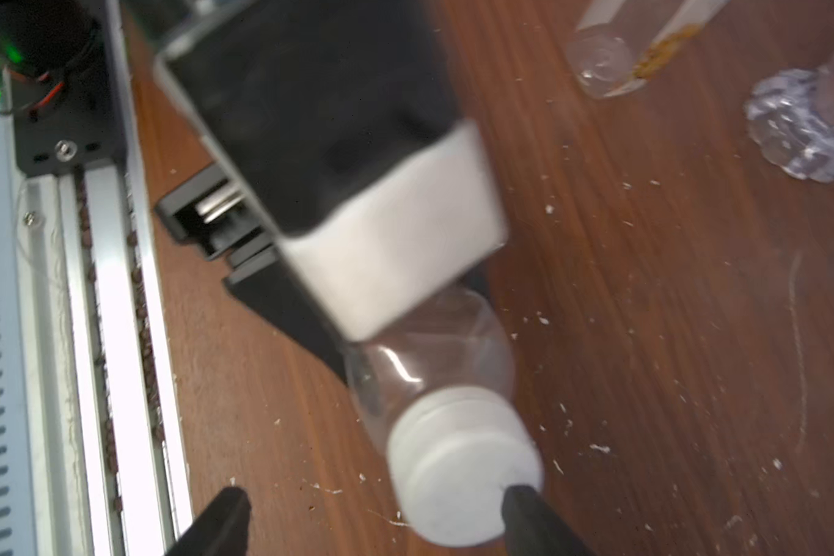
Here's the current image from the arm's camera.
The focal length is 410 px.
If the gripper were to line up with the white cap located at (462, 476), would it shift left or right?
right
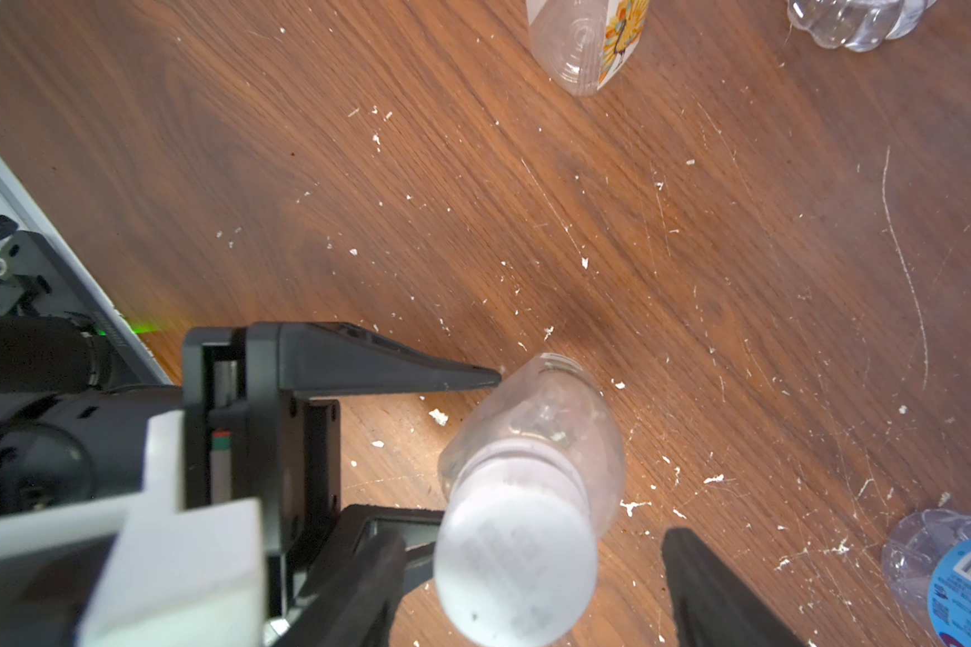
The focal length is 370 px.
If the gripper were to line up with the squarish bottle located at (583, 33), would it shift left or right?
right
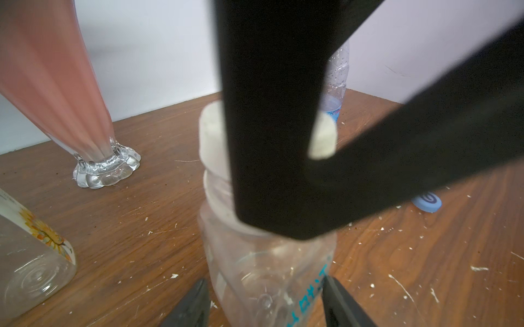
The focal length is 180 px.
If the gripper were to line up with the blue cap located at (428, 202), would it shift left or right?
right
